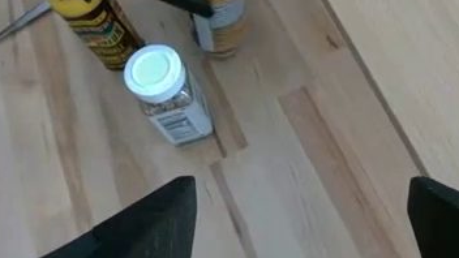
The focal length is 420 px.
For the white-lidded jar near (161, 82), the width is 4.7 cm.
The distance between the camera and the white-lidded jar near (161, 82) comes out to 31.3 cm.
